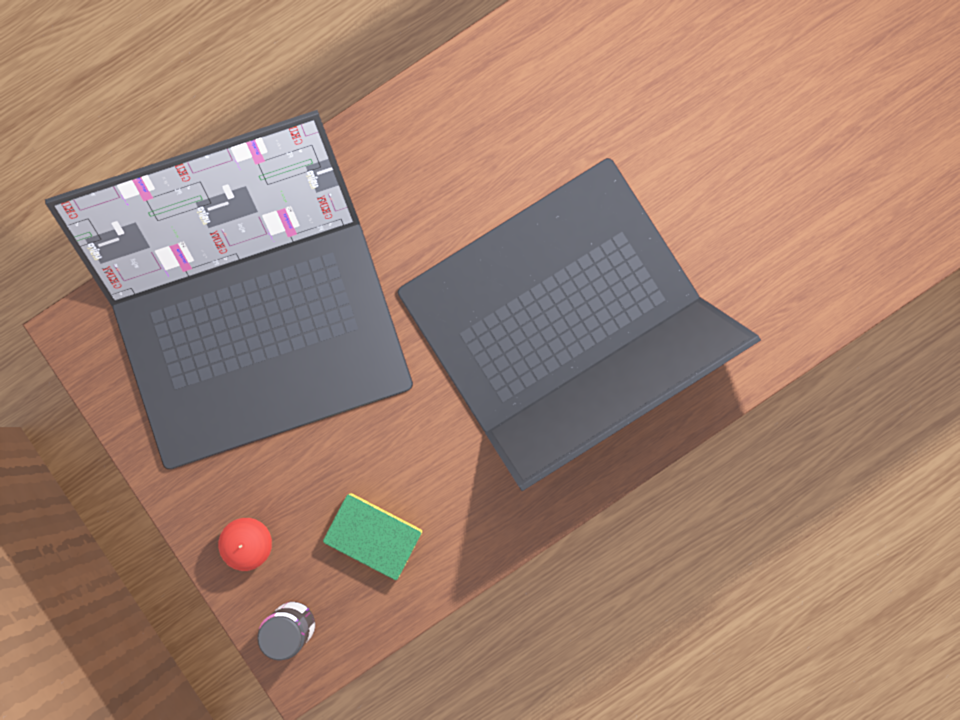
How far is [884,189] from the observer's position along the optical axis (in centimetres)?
201.9

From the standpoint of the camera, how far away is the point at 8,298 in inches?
107.51

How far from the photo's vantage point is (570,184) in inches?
79.06

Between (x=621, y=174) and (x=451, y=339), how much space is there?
1.069 feet

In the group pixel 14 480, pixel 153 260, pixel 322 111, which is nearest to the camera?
pixel 153 260

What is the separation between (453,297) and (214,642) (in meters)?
1.031

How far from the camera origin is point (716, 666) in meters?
2.696

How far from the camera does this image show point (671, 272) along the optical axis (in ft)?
6.568

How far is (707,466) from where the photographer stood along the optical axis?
271.4 cm

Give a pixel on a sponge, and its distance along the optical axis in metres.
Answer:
(372, 536), 1.966 metres

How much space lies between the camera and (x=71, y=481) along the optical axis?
2.714 meters

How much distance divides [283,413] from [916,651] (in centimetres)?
136.5

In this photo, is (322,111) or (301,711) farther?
(322,111)

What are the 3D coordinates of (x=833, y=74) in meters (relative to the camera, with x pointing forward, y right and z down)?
(2.027, 0.490, -0.396)

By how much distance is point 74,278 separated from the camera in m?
2.732

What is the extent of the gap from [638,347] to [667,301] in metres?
0.085

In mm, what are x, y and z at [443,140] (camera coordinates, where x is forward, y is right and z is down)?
(2023, -51, -304)
